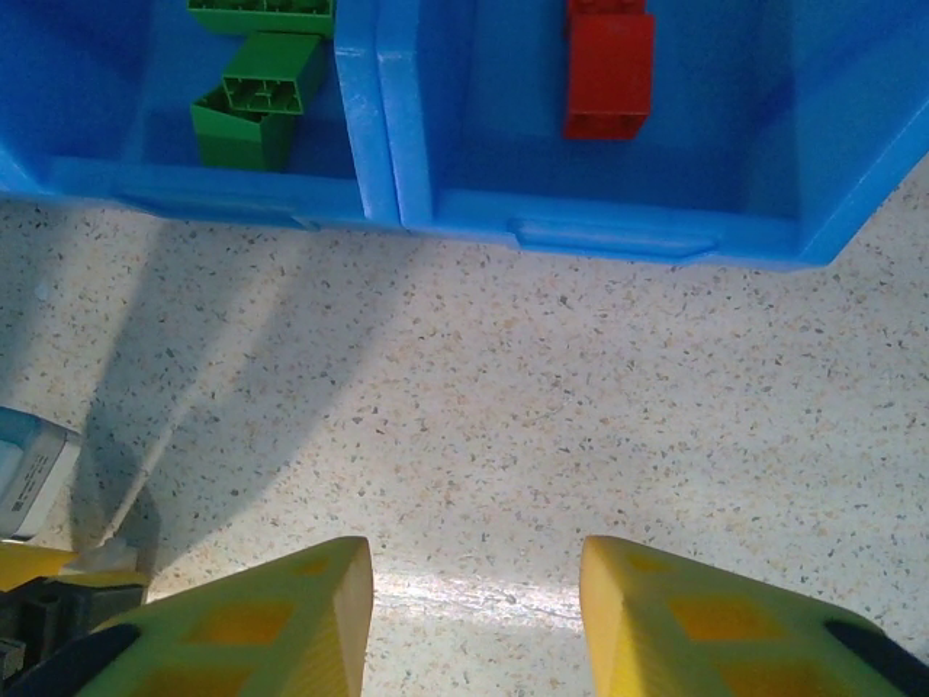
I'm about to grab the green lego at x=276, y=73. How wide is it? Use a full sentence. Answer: In reality, the green lego at x=276, y=73 is 41 mm wide.
